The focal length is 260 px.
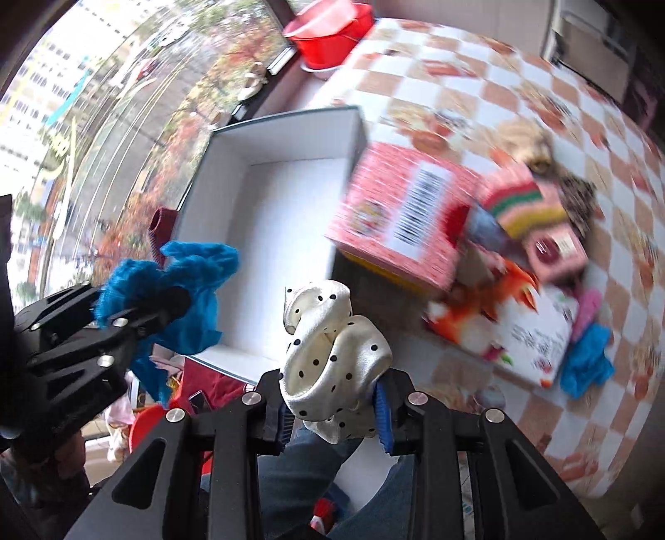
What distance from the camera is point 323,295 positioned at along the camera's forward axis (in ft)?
0.34

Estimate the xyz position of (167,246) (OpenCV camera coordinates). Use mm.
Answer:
(-115, -25, 146)

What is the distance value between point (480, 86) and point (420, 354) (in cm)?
42.3

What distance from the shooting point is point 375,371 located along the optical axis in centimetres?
9.0

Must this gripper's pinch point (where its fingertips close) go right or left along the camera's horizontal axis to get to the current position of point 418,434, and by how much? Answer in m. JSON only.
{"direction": "right", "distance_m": 0.024}

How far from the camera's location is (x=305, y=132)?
26.3 centimetres

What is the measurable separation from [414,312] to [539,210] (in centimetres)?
18.4

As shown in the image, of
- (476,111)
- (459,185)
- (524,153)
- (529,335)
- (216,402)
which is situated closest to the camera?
(459,185)

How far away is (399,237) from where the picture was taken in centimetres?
13.5

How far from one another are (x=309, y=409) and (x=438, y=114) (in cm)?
38.8

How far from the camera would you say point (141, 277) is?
111 mm

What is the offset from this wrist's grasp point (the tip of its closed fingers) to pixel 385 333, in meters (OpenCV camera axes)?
(0.053, 0.017, 0.142)

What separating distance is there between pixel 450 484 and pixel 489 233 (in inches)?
9.57

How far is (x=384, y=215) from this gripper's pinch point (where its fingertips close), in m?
0.08

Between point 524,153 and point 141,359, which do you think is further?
point 524,153

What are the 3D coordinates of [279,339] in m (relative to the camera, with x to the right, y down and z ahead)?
(-0.068, 0.067, 0.300)

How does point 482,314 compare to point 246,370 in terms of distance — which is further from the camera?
point 246,370

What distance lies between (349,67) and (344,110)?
0.25m

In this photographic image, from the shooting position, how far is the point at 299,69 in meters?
0.99

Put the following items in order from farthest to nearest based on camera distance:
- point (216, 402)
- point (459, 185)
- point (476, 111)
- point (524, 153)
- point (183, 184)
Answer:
point (183, 184) → point (216, 402) → point (476, 111) → point (524, 153) → point (459, 185)

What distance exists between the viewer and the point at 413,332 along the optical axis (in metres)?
0.26

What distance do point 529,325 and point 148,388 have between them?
0.29 meters

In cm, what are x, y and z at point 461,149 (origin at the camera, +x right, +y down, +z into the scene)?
(16.6, -17.8, 27.5)

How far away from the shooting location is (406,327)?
26.6 cm

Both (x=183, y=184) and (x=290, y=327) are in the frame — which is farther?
(x=183, y=184)

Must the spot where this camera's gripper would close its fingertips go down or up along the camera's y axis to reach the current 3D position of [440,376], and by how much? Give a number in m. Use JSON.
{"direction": "down", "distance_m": 0.063}

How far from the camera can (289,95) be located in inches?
41.52
